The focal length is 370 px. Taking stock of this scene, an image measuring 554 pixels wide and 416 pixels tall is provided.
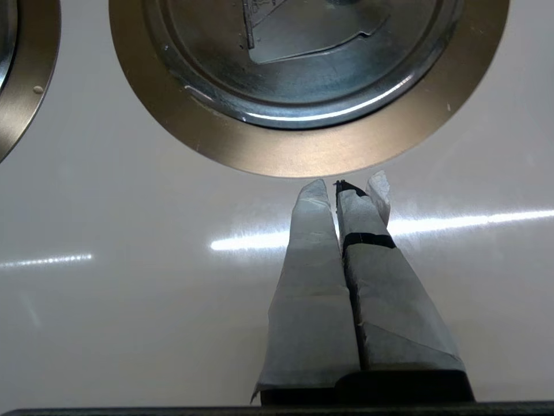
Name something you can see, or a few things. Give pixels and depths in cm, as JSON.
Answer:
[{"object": "countertop well", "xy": [304, 152], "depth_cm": 26.1}]

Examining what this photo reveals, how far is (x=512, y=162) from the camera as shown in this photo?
23.9 centimetres

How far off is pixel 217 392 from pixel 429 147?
0.22 metres

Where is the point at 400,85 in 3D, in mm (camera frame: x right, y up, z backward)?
(87, 85, -253)

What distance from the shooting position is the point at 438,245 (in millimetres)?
240

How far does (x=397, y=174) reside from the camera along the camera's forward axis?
9.80 inches

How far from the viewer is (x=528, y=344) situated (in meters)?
0.23

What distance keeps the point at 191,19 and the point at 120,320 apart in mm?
222

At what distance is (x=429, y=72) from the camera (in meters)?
0.25

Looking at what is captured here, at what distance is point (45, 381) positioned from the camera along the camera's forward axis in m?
0.26

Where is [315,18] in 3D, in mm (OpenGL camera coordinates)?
(28, 134, -261)

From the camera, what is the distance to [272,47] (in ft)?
0.88

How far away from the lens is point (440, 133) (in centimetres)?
24.8

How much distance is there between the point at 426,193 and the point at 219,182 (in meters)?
0.14

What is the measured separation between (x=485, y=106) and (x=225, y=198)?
0.19 metres
